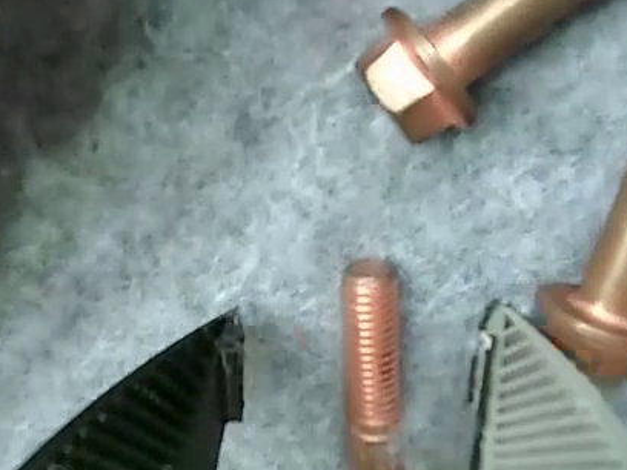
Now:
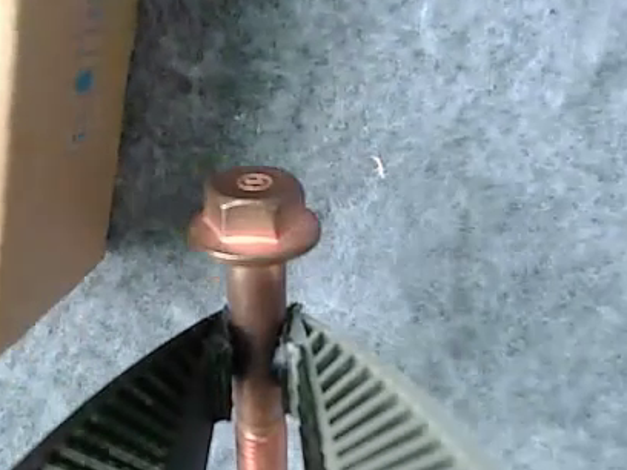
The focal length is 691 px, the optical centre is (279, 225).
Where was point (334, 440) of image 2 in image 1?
on the gripper
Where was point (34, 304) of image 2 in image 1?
out of view
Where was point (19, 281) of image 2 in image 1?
out of view
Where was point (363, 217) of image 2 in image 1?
hidden
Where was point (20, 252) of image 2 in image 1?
out of view
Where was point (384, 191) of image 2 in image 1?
hidden
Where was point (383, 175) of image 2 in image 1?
hidden
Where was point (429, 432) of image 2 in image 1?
on the gripper
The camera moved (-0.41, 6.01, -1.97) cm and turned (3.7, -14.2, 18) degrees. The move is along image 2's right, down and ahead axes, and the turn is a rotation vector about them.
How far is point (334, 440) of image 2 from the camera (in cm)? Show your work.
Match in image 1: it moves with the camera, so can't triangulate
Depth by eye: about 9.2 cm
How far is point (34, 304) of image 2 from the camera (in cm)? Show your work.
Match in image 1: out of view, so can't triangulate
Depth by eye: about 13.2 cm
